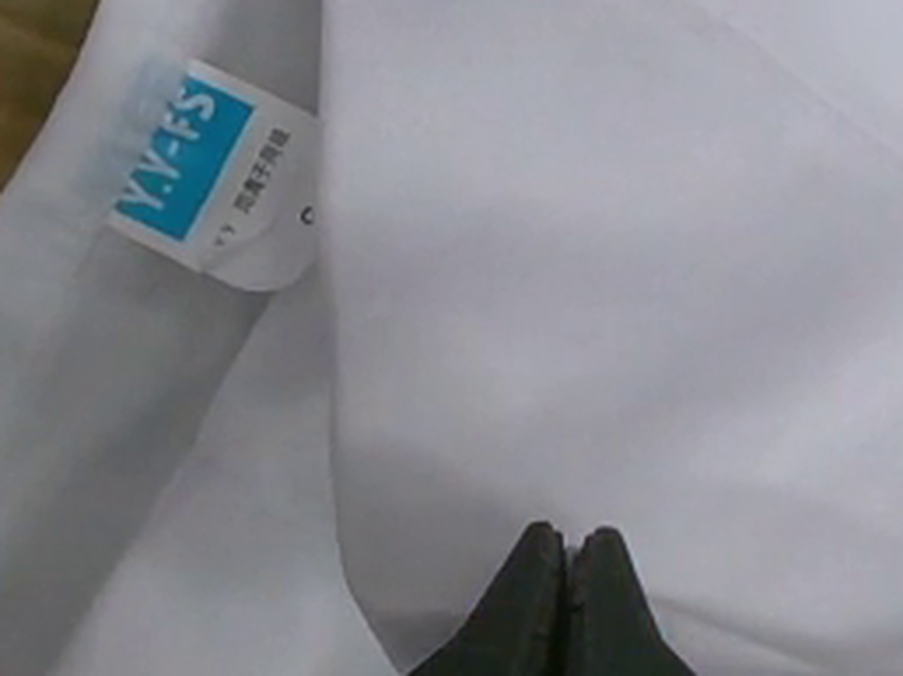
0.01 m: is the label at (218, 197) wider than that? yes
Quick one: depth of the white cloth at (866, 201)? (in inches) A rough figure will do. 9 in
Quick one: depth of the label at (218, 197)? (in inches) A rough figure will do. 7 in
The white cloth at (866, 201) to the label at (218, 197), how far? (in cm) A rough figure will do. 10 cm
